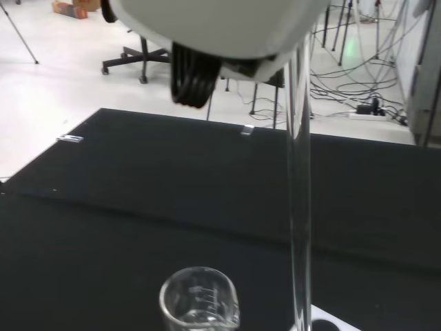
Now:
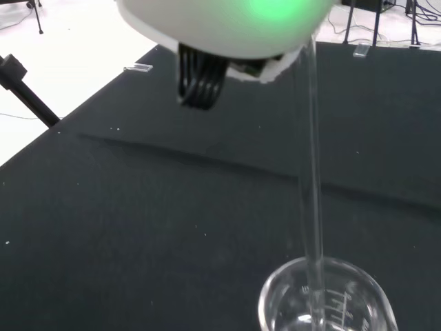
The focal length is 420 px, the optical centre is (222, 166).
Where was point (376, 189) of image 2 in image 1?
[249, 231]
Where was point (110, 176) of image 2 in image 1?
[49, 227]
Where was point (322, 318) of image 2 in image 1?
[203, 310]
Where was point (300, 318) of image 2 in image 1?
[190, 312]
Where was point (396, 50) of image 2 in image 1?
[272, 131]
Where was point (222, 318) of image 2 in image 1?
[139, 322]
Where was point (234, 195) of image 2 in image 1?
[149, 238]
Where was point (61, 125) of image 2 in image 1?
[3, 187]
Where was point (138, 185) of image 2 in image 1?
[73, 233]
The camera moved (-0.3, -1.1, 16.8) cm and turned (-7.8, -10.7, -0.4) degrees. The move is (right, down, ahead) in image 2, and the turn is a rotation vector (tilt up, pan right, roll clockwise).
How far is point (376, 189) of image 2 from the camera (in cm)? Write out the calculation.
Same point in image 1: (249, 231)
Lens distortion: small
With the camera's turn undone = (249, 231) rotated by (7.8, 10.7, 0.4) degrees = (329, 175)
Parallax in x = 329 − 376 = -47 px
Pixels from centre = 329 − 222 = 107 px
Depth = (focal length × move right − pixels from centre × move ahead) ÷ parallax = (420 × (-0.3) − 107 × 16.8) ÷ (-47) = (-126 − 1797.6) ÷ (-47) = -1923.6 ÷ (-47) = 40.9 cm
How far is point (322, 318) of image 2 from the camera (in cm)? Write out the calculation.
Same point in image 1: (203, 310)
Lens distortion: small
With the camera's turn undone = (203, 310) rotated by (7.8, 10.7, 0.4) degrees = (280, 250)
Parallax in y = 250 − 318 = -68 px
Pixels from centre = 250 − 166 = 84 px
Depth = (focal length × move down − pixels from centre × move ahead) ÷ parallax = (420 × (-1.1) − 84 × 16.8) ÷ (-68) = (-462 − 1411.2) ÷ (-68) = -1873.2 ÷ (-68) = 27.5 cm
